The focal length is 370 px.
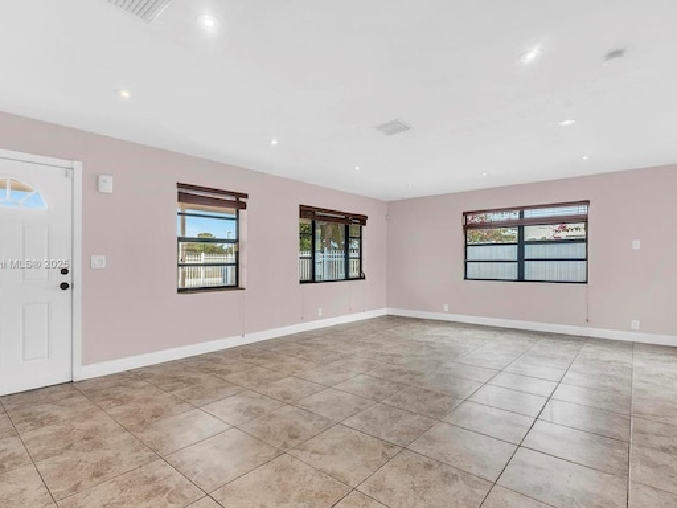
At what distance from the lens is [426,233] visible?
766 centimetres

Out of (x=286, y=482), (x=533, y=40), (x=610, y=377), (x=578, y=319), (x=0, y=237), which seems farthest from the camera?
(x=578, y=319)

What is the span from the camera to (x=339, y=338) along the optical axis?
569 centimetres

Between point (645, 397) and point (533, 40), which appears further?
point (645, 397)

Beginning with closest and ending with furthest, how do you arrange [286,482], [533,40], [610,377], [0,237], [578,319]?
[286,482], [533,40], [0,237], [610,377], [578,319]

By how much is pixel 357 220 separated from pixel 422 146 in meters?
3.12

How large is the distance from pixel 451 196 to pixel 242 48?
18.9 ft

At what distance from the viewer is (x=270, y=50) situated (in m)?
2.42

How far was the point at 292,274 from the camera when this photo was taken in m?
5.98

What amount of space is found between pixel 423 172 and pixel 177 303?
3995 millimetres

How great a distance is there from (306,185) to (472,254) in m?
3.48

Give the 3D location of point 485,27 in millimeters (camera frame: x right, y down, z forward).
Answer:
(858, -1326, 2229)

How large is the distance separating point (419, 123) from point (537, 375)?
292cm

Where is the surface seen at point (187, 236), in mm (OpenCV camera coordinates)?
(-1960, -224, 4639)

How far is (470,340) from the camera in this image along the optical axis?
18.3 ft

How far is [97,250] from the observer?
12.2ft

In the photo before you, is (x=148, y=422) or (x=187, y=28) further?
(x=148, y=422)

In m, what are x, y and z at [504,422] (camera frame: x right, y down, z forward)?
(1.25, 1.28, 2.79)

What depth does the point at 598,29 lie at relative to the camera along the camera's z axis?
7.49 ft

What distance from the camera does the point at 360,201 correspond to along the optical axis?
24.7ft

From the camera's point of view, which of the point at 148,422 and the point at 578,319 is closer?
the point at 148,422

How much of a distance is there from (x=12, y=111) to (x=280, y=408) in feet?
11.7

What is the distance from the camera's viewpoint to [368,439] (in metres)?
2.48
